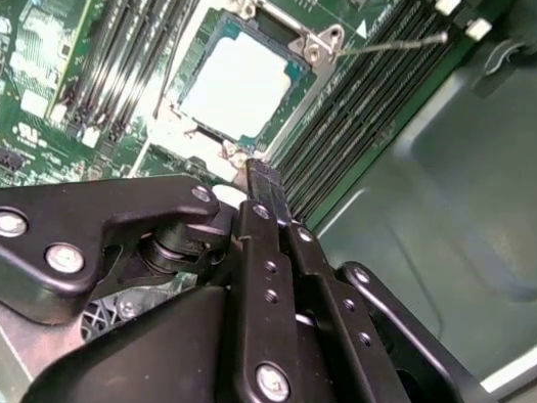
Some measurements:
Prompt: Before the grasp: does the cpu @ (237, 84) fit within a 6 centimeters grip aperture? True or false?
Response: True

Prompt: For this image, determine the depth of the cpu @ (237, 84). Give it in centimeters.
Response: 20.9 centimeters

